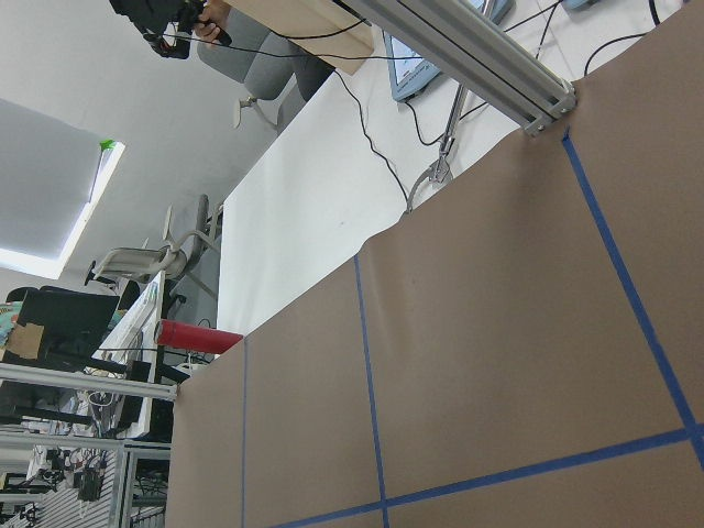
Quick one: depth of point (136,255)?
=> That's 279 centimetres.
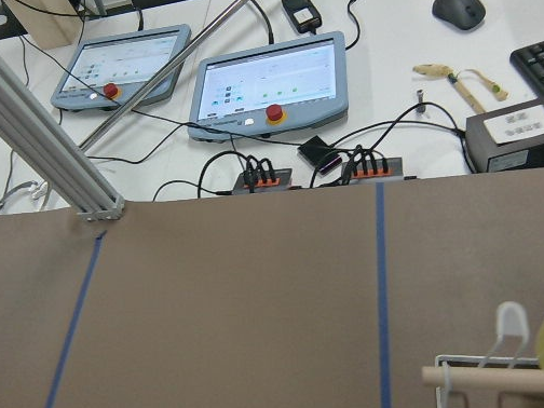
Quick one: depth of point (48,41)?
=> That's 126 centimetres.
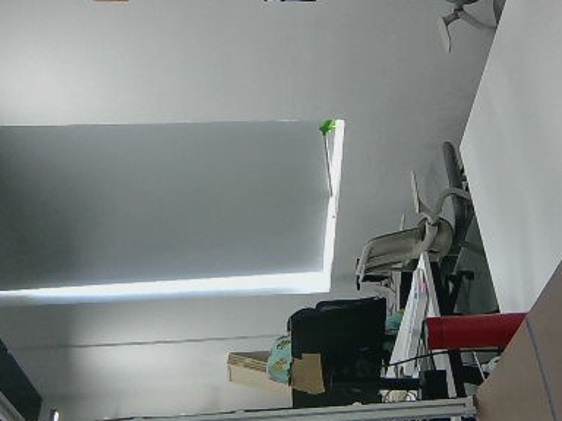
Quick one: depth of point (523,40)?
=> That's 133 centimetres.
